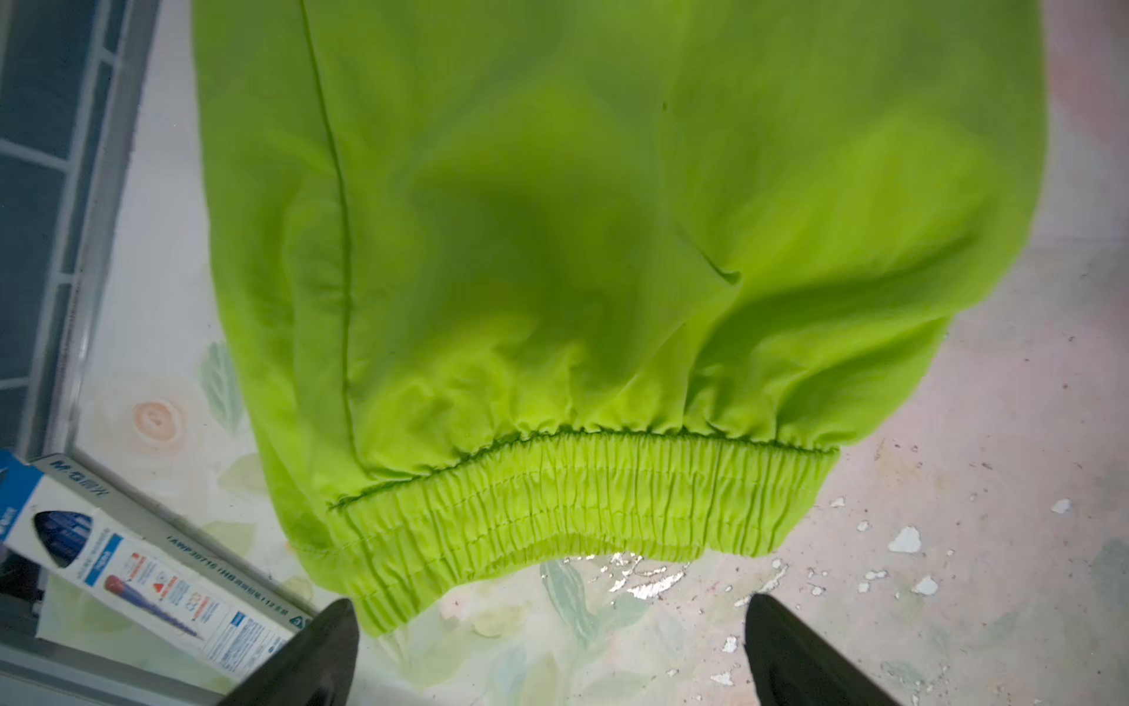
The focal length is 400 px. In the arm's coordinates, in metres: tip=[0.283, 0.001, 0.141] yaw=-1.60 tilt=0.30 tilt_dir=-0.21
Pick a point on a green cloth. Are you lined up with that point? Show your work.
Green cloth: pixel (605, 246)
Where the gripper would land: (537, 484)
Gap right in the image ≈ 0.027 m
Gap up in the image ≈ 0.089 m
Image right, in the arm's axes = (cos(yaw), sin(yaw)) = (cos(-1.60), sin(-1.60)) = (-0.029, -1.000)
Image up, in the arm's axes = (-sin(yaw), cos(yaw)) = (1.000, -0.029)
Move = gap right × image right + gap up × image up = 0.027 × (-0.029, -1.000) + 0.089 × (1.000, -0.029) = (0.088, -0.030) m
Target = tip + move = (0.283, 0.001) + (0.088, -0.030) = (0.371, -0.029) m
Distance to move = √(0.088² + (-0.030)²) = 0.093 m
Lined up (within 0.02 m)? 0.093 ≥ 0.02, so no
